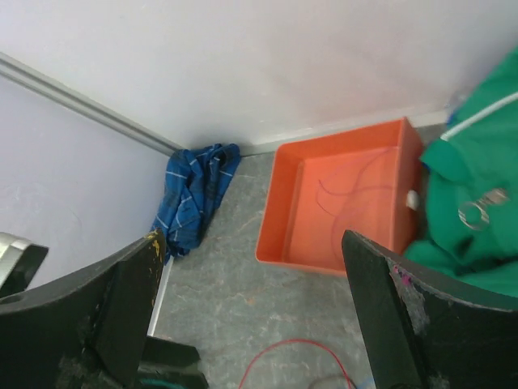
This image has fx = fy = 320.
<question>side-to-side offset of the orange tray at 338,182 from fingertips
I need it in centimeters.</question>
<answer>12.3cm to the right</answer>
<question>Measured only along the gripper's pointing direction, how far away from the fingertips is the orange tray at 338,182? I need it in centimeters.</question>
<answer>about 23.4cm</answer>
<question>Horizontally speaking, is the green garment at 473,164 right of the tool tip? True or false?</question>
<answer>true</answer>
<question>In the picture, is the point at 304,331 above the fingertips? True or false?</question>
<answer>false</answer>
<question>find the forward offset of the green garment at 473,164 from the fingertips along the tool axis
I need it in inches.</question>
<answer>about 4.0in</answer>
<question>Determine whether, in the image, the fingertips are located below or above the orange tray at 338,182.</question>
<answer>below</answer>
